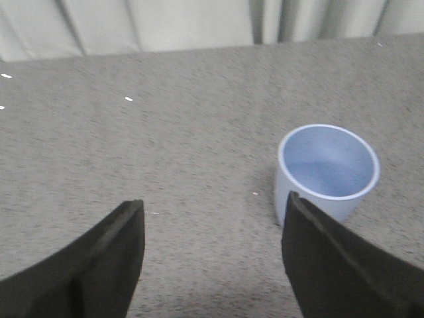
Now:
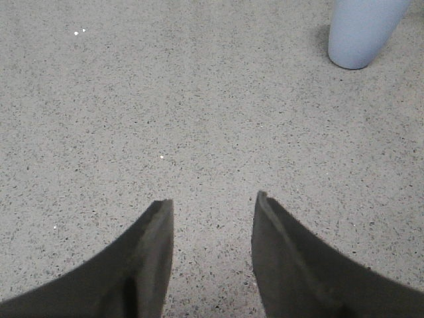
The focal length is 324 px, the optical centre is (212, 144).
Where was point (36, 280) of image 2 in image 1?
out of view
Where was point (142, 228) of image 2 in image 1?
on the gripper
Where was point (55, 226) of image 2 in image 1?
out of view
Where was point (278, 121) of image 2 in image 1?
hidden
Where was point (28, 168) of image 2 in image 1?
hidden
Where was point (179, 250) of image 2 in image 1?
out of view
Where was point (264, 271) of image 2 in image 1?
on the gripper
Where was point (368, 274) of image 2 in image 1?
on the gripper
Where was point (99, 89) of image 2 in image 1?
[171, 203]
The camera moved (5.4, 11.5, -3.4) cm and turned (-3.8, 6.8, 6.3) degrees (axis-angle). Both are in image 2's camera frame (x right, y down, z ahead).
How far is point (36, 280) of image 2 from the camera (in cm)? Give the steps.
Match in image 1: out of view, so can't triangulate
Depth ≈ 26.5 cm
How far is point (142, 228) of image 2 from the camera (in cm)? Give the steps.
Match in image 1: it moves with the camera, so can't triangulate
Depth ≈ 9.4 cm
